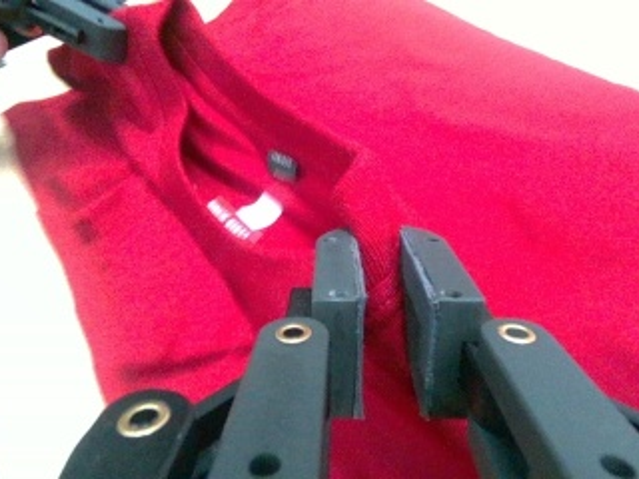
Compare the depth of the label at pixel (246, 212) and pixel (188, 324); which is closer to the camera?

Pixel (188, 324).

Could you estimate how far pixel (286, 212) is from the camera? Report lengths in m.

Approximately 0.200 m.

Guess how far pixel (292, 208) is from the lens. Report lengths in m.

Approximately 0.199 m.

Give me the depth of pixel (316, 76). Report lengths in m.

Approximately 0.271 m.

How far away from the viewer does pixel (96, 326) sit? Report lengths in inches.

Approximately 6.9 in.

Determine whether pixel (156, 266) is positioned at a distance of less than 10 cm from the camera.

No.

